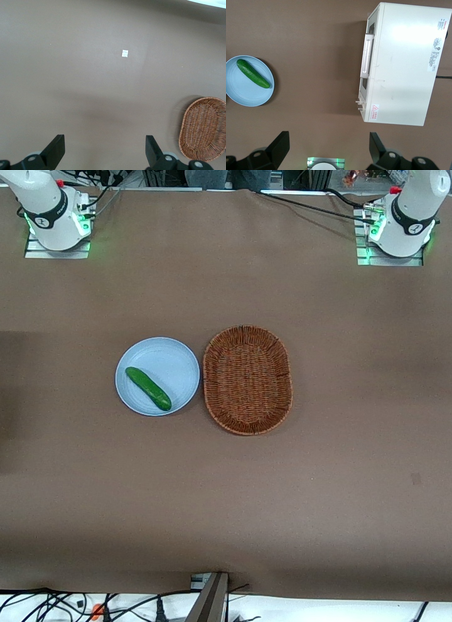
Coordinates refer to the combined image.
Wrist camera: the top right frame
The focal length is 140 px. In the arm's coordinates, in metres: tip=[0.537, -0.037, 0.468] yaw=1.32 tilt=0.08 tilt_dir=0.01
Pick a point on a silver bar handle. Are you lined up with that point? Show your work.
Silver bar handle: at (367, 56)
Going straight down, the gripper lands at: (336, 75)
Error right in the picture ≈ 0.097 m
Error up in the picture ≈ 0.083 m
Picture right, in the arm's axes = (cos(yaw), sin(yaw)) = (cos(1.32), sin(1.32)) = (0.248, 0.969)
Picture up, in the arm's axes = (-sin(yaw), cos(yaw)) = (-0.969, 0.248)
Move = error right · picture right + error up · picture up = 0.097 · (0.248, 0.969) + 0.083 · (-0.969, 0.248) = (-0.056, 0.115) m
Target = tip + move = (0.537, -0.037) + (-0.056, 0.115) = (0.481, 0.078) m
Length of the move = √((-0.056)² + 0.115²) = 0.128 m
Lined up (within 0.02 m)? 0.128 ≥ 0.02, so no
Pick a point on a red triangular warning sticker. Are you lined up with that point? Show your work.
Red triangular warning sticker: at (375, 108)
Going straight down, the gripper lands at: (336, 75)
Error right in the picture ≈ 0.122 m
Error up in the picture ≈ -0.078 m
Picture right, in the arm's axes = (cos(yaw), sin(yaw)) = (cos(1.32), sin(1.32)) = (0.248, 0.969)
Picture up, in the arm's axes = (-sin(yaw), cos(yaw)) = (-0.969, 0.248)
Move = error right · picture right + error up · picture up = 0.122 · (0.248, 0.969) + (-0.078) · (-0.969, 0.248) = (0.106, 0.099) m
Target = tip + move = (0.537, -0.037) + (0.106, 0.099) = (0.643, 0.062) m
Length of the move = √(0.106² + 0.099²) = 0.145 m
Lined up (within 0.02 m)? 0.145 ≥ 0.02, so no
